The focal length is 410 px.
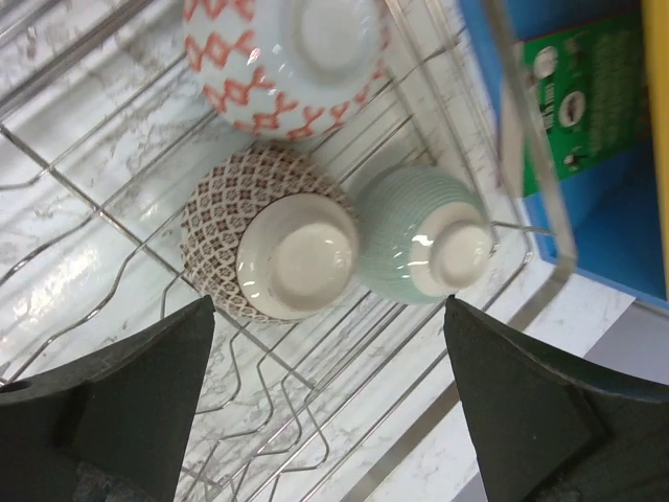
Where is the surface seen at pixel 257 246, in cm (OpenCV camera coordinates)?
(-3.9, -0.3, 21.1)

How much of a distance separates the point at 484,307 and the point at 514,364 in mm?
380

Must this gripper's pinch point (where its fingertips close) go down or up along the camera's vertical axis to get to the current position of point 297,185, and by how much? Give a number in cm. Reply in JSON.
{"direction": "up", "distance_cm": 5.7}

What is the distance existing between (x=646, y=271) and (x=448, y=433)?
283 millimetres

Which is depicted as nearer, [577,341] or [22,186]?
[22,186]

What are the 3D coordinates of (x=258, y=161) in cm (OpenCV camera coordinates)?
(-4.2, -5.2, 23.4)

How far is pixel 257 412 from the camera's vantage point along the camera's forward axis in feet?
1.157

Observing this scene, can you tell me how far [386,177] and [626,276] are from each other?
0.273 m

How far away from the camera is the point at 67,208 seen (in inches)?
9.34

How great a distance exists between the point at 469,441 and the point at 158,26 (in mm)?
555

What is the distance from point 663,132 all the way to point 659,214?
0.693 ft

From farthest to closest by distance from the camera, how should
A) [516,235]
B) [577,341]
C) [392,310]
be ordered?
[577,341] > [516,235] > [392,310]

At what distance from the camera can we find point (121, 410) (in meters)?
0.085

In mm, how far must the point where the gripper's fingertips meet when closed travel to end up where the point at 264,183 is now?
97

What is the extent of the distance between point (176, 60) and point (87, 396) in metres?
0.220

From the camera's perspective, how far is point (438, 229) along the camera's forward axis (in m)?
0.276

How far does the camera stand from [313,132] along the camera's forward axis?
230 mm

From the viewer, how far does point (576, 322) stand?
1.823 feet

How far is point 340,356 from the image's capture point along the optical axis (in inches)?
14.76

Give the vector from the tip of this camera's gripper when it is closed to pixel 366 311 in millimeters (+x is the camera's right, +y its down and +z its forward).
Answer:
(32, 33, 222)

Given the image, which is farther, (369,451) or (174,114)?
(369,451)

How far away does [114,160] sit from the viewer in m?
0.240

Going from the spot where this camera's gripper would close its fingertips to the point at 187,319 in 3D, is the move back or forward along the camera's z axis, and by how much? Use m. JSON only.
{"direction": "back", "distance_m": 0.025}

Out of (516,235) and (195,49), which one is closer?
(195,49)

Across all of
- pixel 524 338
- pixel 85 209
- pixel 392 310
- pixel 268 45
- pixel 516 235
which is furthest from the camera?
pixel 516 235

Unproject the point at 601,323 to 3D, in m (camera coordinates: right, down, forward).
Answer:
(0.393, 0.105, 0.591)

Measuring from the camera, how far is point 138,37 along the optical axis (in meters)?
0.225
